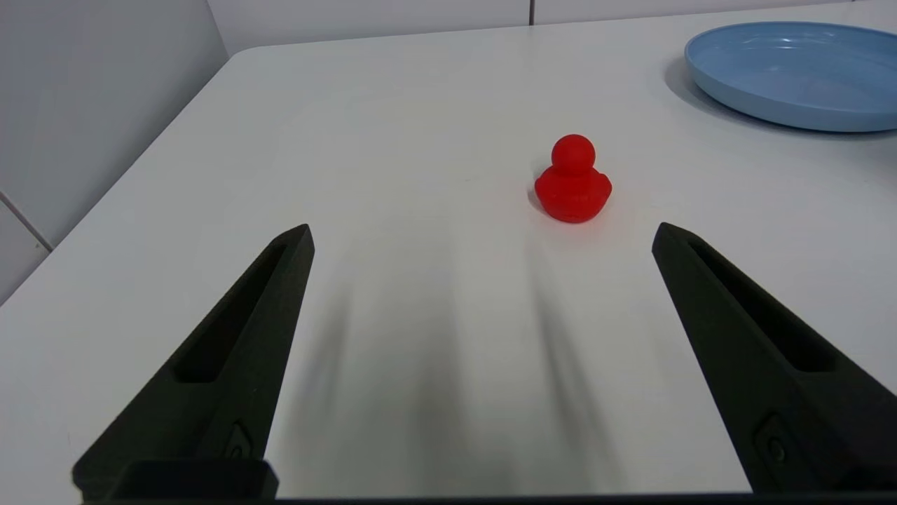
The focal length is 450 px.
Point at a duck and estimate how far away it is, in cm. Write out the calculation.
Position in the image: (573, 181)
Edge pixels: (556, 219), (594, 147)
Size in the image = √((594 − 556)² + (219 − 147)²) = 81 px
Physical size ≈ 4.9 cm
Distance from the camera = focal length × physical size ÷ size in the image = 450 × 4.9 ÷ 81 = 27.2 cm
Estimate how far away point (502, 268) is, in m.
0.254
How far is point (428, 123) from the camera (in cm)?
38.7
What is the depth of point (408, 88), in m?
0.446
